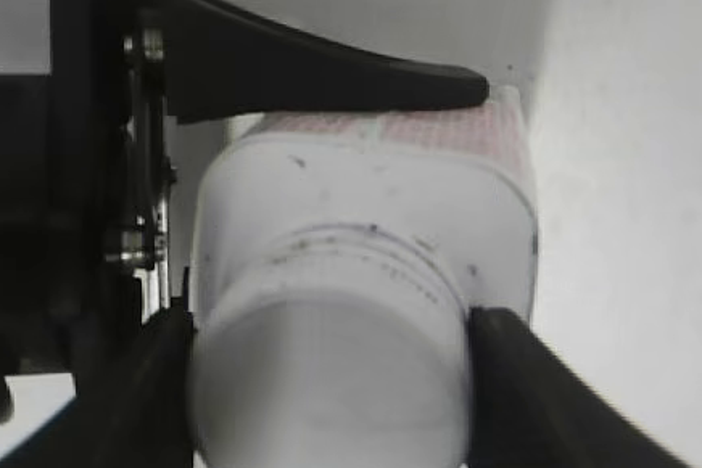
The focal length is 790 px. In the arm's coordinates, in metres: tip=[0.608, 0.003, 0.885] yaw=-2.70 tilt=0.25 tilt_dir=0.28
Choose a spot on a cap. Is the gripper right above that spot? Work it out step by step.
Cap: at (329, 409)
Where the gripper would land: (334, 367)
Error right in the image ≈ 0.003 m
Error up in the image ≈ 0.007 m, ignoring height (the point only appears below the landing spot because of the viewpoint)
Image right, in the arm's axes = (cos(yaw), sin(yaw)) = (cos(-2.70), sin(-2.70)) = (-0.904, -0.427)
Image up, in the arm's axes = (-sin(yaw), cos(yaw)) = (0.427, -0.904)
Move = error right · image right + error up · image up = 0.003 · (-0.904, -0.427) + 0.007 · (0.427, -0.904) = (0.000, -0.008) m
New position = tip + move = (0.608, 0.003) + (0.000, -0.008) = (0.608, -0.005) m
Distance to move = √(0.000² + (-0.008)²) = 0.008 m
Lined up (within 0.02 m)? 0.008 < 0.02, so yes
